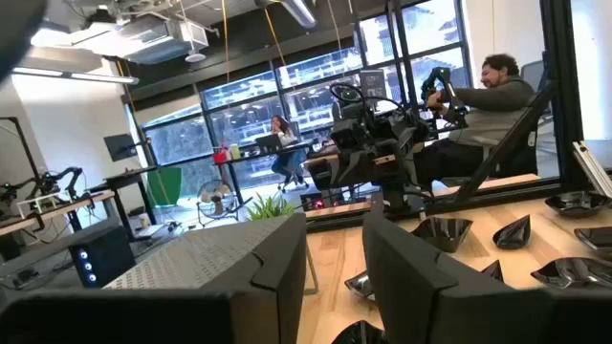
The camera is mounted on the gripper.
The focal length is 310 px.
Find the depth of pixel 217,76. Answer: 440.0 centimetres.
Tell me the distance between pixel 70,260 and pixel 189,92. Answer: 259.4 centimetres.
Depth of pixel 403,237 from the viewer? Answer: 8.4 centimetres.
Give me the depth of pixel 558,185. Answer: 63.6 centimetres.
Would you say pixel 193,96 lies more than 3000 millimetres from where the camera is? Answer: Yes.
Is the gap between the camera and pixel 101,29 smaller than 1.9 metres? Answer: No.
